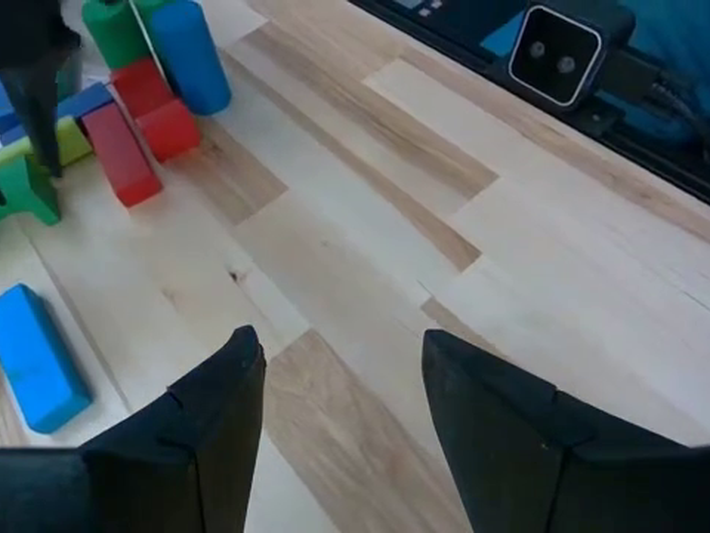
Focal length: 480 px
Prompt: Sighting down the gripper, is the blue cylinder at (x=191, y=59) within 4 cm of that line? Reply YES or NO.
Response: NO.

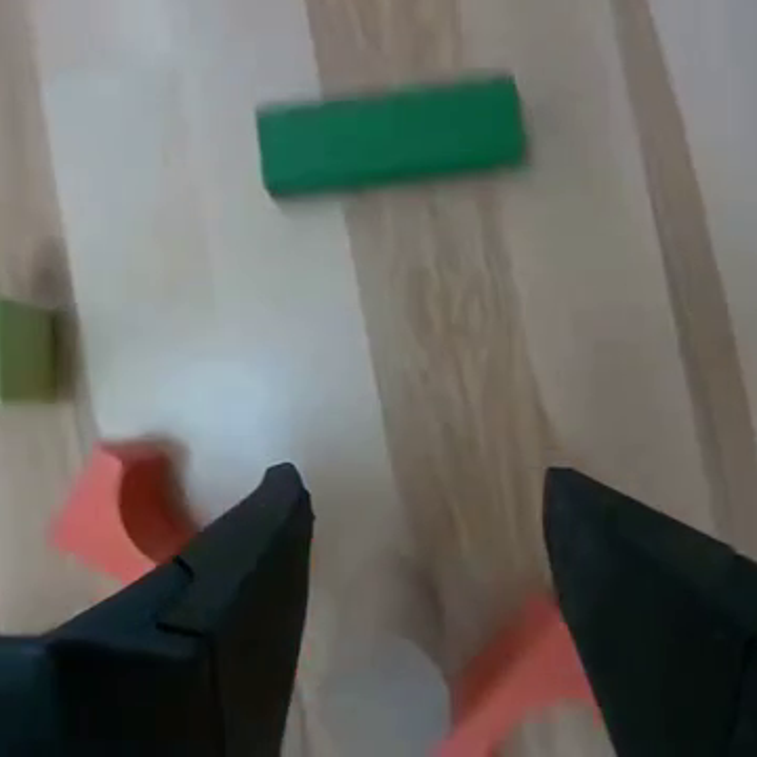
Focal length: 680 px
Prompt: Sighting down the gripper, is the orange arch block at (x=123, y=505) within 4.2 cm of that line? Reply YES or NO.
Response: NO.

